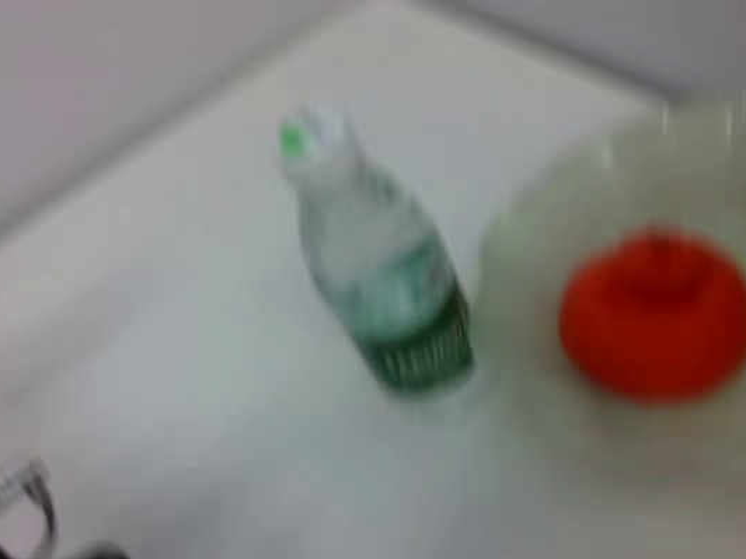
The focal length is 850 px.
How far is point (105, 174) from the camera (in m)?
0.67
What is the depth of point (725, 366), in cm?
37.2
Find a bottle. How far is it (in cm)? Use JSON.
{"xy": [382, 269], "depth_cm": 34.2}
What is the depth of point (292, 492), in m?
0.43
